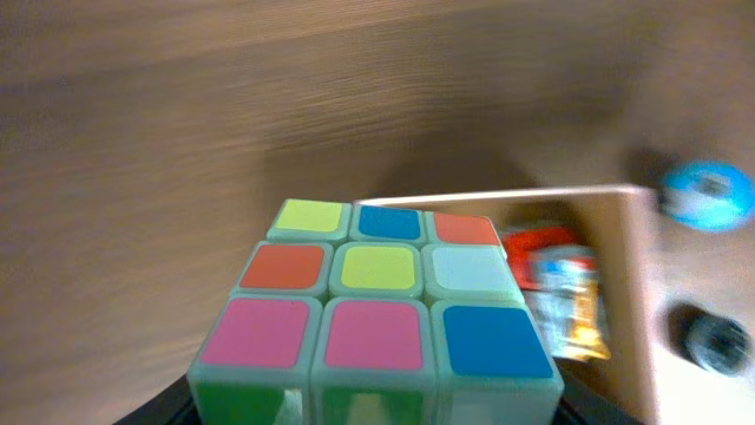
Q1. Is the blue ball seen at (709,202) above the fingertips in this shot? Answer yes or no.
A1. yes

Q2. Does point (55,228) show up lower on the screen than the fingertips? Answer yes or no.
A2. no

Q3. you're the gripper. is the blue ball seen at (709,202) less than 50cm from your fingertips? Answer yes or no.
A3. yes

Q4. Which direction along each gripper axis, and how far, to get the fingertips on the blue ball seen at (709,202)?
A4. right by 27.5cm, then down by 5.8cm, then forward by 21.7cm

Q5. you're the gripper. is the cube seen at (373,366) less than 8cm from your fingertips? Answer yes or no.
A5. yes

